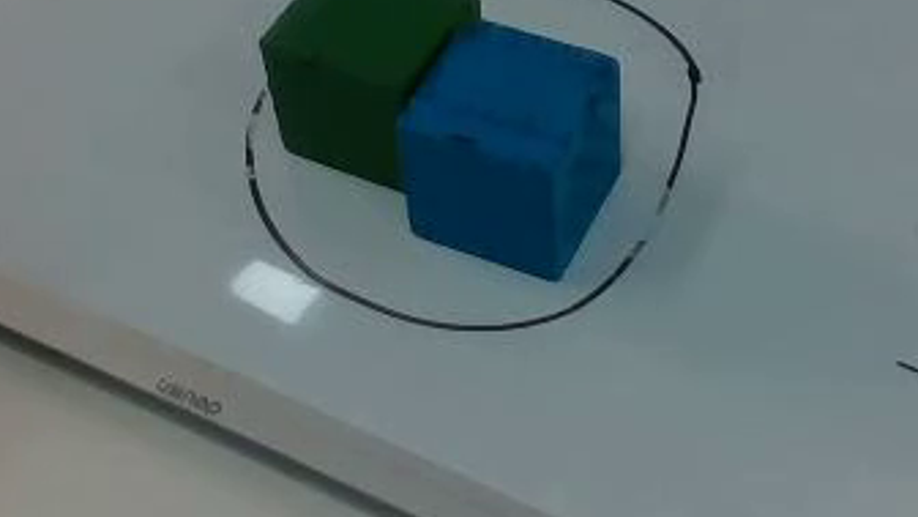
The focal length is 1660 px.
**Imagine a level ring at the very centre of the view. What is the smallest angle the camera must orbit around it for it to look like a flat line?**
49 deg

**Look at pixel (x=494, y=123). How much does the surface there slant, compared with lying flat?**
2 deg

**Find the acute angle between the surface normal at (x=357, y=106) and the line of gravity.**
88 deg

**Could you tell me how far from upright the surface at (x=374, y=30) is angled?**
89 deg

